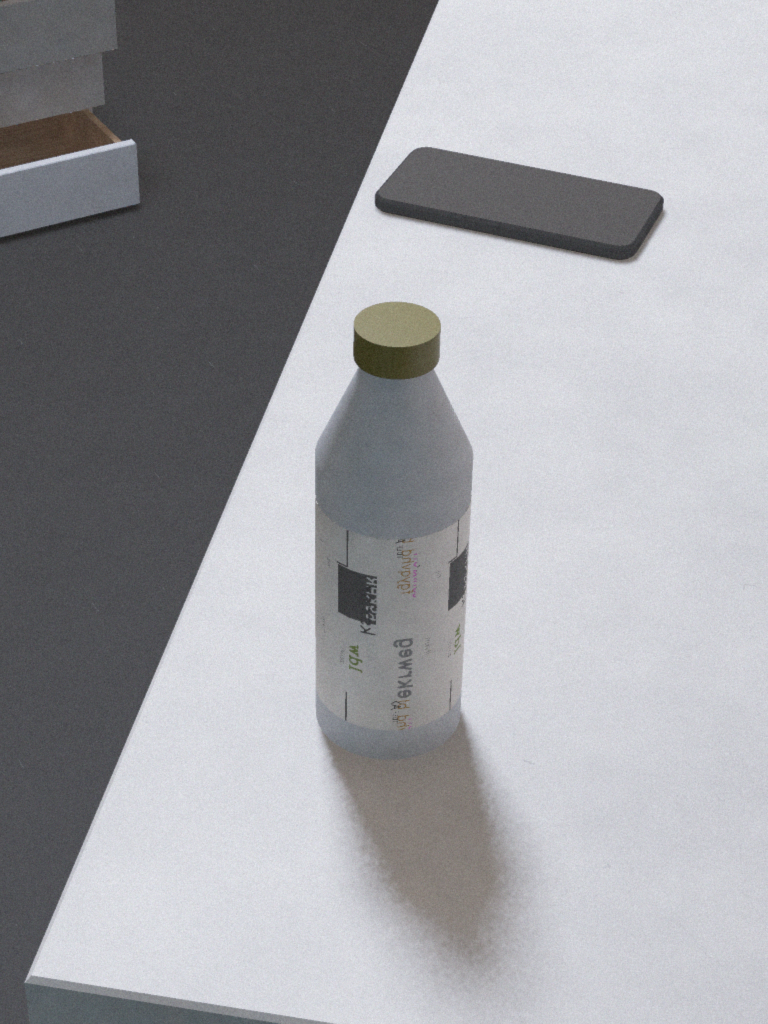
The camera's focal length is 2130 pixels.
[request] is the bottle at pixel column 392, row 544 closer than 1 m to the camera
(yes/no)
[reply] Yes
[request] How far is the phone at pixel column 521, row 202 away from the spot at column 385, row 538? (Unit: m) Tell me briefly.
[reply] Just about 0.450 m.
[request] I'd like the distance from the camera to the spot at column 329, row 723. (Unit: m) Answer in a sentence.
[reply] The camera is 0.813 m from the spot at column 329, row 723.
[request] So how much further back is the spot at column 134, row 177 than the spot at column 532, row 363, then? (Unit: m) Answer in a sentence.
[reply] My estimate is 1.391 m.
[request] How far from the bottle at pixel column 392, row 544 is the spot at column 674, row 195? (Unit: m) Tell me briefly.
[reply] Somewhere around 0.498 m.
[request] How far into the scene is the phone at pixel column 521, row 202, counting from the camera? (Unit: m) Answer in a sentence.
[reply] The camera is 1.155 m from the phone at pixel column 521, row 202.
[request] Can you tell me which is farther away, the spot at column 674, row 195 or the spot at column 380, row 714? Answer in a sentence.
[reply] It's the spot at column 674, row 195.
